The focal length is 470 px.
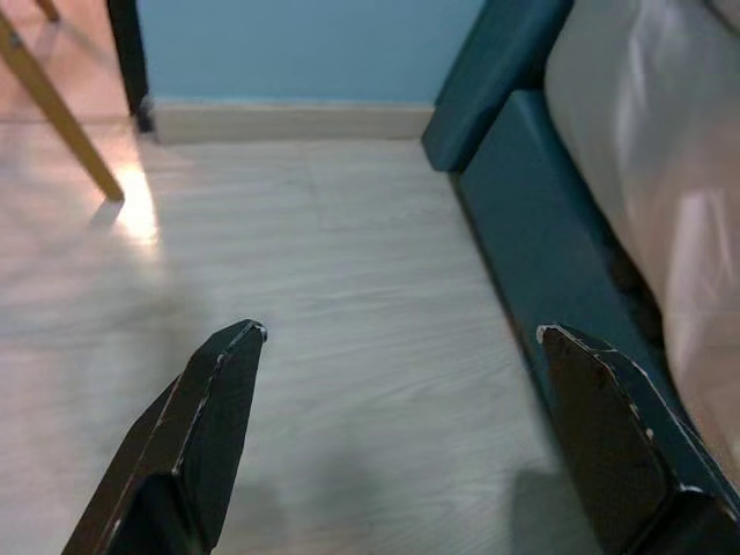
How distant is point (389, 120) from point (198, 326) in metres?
0.498

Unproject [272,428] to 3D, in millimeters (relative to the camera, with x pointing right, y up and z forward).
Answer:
(-122, -182, 567)

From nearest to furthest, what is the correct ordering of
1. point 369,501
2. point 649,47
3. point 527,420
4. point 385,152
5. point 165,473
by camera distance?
point 165,473 < point 649,47 < point 369,501 < point 527,420 < point 385,152

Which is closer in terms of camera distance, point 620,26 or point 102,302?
point 620,26

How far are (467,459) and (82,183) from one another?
662 millimetres

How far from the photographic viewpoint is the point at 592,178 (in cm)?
54.6

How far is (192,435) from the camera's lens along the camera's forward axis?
7.0cm

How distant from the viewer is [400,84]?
31.68 inches

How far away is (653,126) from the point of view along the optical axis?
0.451 metres

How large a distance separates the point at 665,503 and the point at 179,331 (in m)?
0.610

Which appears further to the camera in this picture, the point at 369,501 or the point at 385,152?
the point at 385,152

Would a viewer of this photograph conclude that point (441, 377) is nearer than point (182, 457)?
No

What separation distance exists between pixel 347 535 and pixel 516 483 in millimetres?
233

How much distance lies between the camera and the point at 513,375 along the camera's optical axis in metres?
0.708

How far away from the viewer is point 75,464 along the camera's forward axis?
49.6 centimetres

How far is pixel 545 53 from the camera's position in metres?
0.624

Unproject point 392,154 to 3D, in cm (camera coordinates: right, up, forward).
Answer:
(3.4, 22.7, 88.6)

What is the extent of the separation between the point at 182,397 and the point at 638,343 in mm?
524

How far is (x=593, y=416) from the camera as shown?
0.085 metres

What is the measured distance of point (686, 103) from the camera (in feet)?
1.379

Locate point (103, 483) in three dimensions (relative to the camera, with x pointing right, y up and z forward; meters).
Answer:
(-0.038, -0.029, 0.067)

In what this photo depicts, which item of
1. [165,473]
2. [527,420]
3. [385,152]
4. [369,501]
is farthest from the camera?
[385,152]

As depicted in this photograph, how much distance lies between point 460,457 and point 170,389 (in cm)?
59.2
